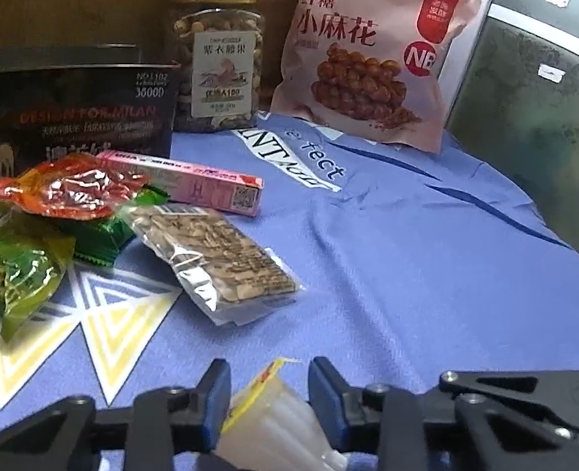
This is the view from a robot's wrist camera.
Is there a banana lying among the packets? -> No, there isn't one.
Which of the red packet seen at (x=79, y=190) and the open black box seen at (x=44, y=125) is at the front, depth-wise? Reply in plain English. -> It's the red packet.
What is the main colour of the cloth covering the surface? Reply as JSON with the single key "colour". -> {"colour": "blue"}
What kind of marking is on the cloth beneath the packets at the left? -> White and yellow triangular shapes
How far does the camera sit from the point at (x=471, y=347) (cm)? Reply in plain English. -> Somewhere near 23.9 centimetres.
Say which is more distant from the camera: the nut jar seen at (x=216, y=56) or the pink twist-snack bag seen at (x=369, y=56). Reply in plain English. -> Probably the pink twist-snack bag.
